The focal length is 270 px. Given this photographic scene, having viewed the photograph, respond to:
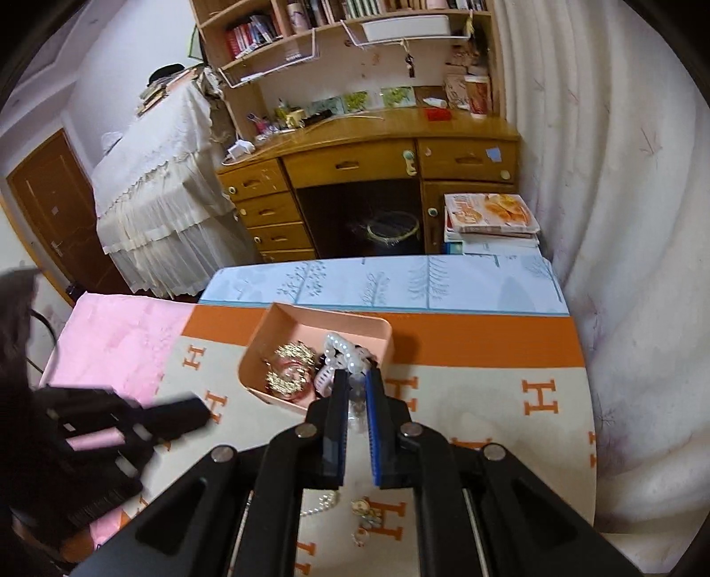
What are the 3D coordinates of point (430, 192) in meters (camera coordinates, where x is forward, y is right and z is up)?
(0.870, 0.259, 0.396)

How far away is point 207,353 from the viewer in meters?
0.409

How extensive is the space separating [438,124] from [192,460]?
3.545 feet

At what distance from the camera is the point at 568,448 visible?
20.2 centimetres

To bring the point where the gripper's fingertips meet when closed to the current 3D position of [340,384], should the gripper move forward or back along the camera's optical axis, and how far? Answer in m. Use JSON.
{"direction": "back", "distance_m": 0.022}

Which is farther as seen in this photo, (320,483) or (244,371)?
(244,371)

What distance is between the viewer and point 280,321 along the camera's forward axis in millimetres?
387

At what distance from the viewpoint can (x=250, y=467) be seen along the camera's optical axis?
0.214 feet

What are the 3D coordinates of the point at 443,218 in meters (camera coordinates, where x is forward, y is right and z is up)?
(0.937, 0.324, 0.324)

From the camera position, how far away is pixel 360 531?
0.209m

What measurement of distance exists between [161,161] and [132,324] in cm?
83.5

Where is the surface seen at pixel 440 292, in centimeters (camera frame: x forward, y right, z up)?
(38.3, 12.3, 1.9)

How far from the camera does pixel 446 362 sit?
313 millimetres

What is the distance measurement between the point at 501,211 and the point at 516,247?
0.349ft

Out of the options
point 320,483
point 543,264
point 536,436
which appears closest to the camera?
point 320,483

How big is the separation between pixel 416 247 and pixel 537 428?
105.3 cm

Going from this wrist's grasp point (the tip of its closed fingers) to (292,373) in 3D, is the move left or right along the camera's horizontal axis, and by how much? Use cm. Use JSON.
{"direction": "left", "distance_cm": 8.3}

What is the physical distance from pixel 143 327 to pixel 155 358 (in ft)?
0.631

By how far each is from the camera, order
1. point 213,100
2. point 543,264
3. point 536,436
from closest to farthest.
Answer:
point 536,436
point 543,264
point 213,100

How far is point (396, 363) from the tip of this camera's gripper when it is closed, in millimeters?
208

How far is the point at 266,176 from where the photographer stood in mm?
954

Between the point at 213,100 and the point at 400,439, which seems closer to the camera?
the point at 400,439

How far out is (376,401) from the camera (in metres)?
0.094

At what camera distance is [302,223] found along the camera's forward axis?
1.121 metres

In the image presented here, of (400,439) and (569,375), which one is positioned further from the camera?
(569,375)

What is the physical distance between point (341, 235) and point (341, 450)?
1.313m

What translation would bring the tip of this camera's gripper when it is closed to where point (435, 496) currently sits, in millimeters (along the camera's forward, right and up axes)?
(-78, 18, -9)
